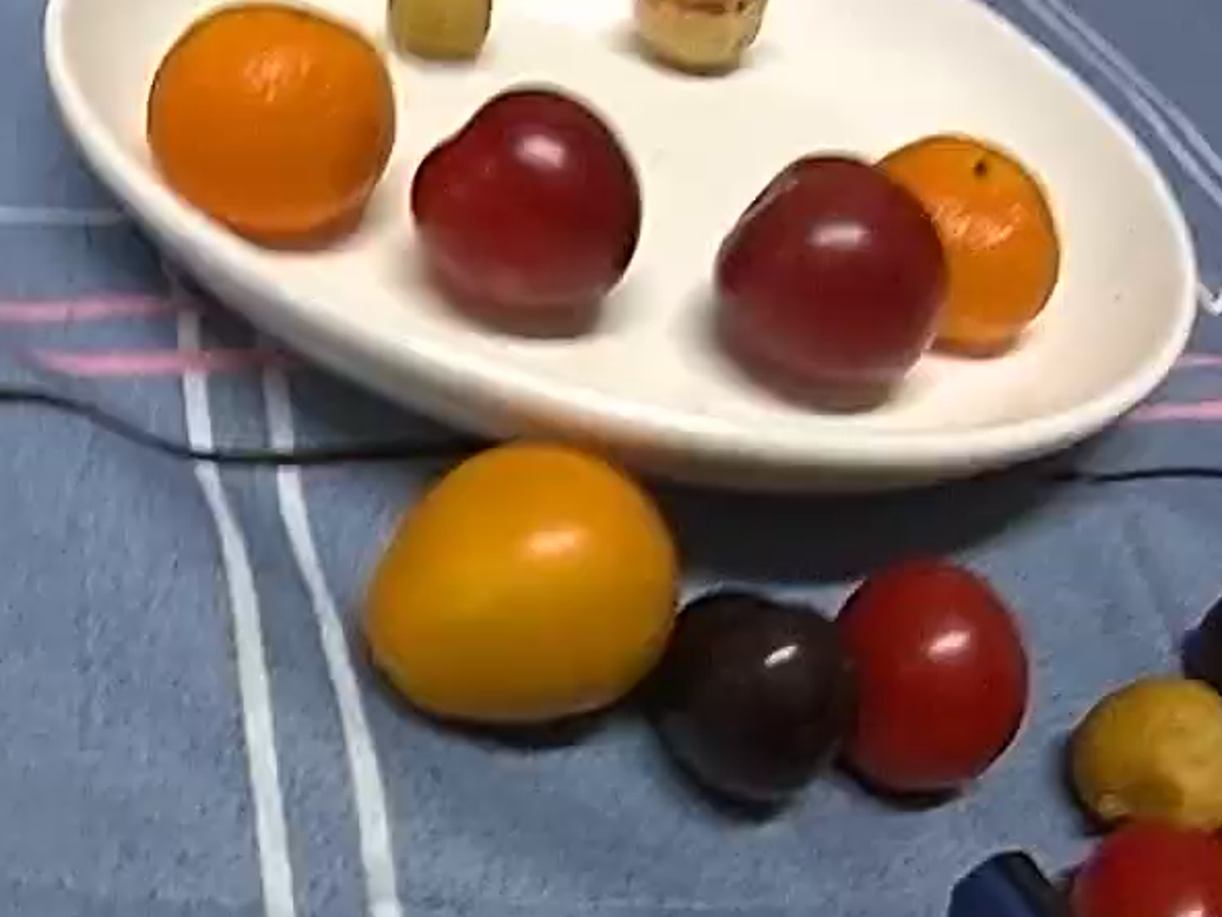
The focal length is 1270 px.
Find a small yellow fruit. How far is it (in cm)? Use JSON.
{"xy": [527, 585], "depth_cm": 15.7}
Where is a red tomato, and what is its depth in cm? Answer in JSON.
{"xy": [940, 659], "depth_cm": 16.4}
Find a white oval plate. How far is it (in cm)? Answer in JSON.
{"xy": [872, 54], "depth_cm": 32.4}
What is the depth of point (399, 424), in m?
0.209
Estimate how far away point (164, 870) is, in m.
0.152
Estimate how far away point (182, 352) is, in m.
0.213
